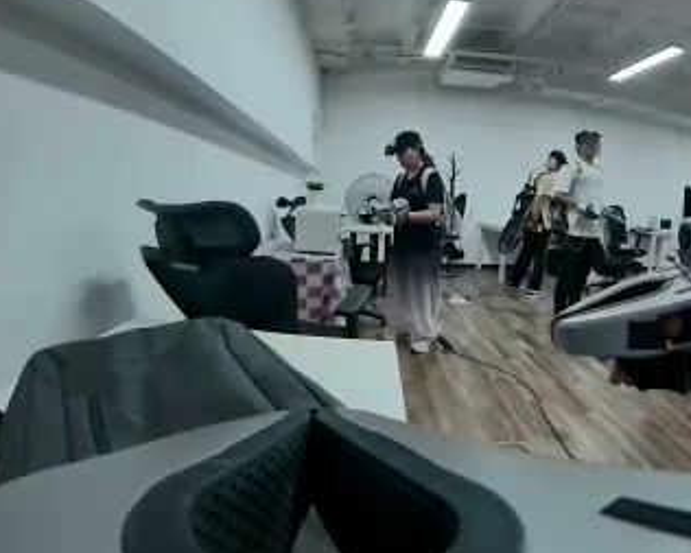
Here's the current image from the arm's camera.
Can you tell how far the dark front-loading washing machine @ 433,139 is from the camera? This image doesn't seem to have a dark front-loading washing machine in it.
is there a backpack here Yes.
